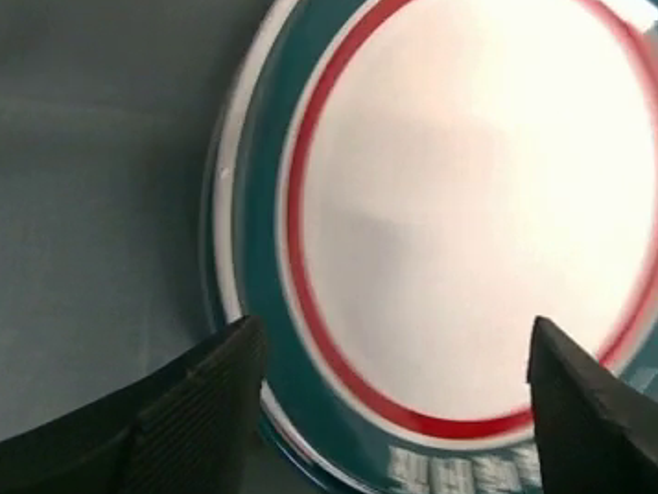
Let me know whether the spot at pixel x=144, y=258 is farther from the camera than 12 cm. Yes or no?

Yes.

Tell me if the spot at pixel x=463, y=329 is beyond 10 cm from the camera. Yes or no?

Yes.

What depth does the camera see the spot at pixel x=131, y=470 at?

8.4 cm.

